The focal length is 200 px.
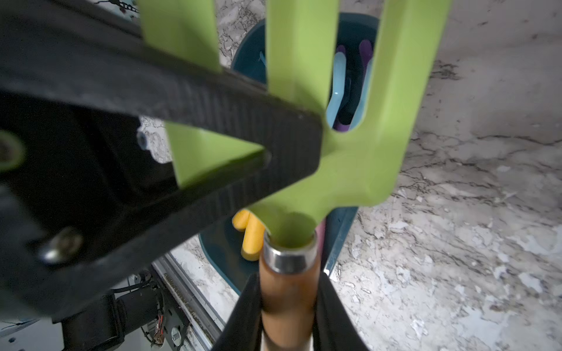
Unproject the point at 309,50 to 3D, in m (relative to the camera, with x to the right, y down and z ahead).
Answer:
(0.008, -0.033, 0.056)

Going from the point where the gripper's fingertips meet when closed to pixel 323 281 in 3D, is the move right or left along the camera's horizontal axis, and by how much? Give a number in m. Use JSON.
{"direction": "right", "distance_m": 0.017}

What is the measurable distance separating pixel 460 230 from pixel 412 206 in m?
0.036

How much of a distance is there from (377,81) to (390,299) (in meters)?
0.193

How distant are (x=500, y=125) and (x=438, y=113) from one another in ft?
0.125

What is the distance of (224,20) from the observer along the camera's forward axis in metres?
0.306

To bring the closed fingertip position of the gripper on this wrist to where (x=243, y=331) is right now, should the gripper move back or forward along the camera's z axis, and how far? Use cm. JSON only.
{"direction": "back", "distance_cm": 3.3}

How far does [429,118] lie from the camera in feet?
0.542

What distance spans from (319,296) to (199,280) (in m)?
0.335

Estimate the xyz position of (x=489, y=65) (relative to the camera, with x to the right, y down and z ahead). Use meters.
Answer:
(0.153, -0.075, 0.145)

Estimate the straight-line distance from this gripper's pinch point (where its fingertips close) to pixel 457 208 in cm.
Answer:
15.3

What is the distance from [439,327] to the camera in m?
0.162

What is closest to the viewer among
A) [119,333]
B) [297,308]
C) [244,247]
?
[297,308]

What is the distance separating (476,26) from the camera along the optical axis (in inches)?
5.85

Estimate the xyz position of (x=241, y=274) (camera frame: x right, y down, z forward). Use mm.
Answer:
(-48, 110, 232)

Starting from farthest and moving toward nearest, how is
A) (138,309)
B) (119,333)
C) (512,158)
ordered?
(138,309)
(119,333)
(512,158)

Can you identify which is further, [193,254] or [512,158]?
[193,254]

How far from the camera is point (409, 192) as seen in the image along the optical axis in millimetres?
173

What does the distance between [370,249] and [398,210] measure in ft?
0.145

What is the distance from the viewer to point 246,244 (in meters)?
0.231

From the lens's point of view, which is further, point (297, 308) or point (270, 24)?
point (297, 308)

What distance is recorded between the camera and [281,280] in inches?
2.82

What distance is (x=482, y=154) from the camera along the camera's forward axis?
147 mm

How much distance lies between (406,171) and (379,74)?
0.459 ft

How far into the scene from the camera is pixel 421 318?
0.552 ft

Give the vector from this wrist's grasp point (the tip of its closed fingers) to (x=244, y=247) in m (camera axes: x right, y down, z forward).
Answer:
(-0.045, 0.030, 0.138)
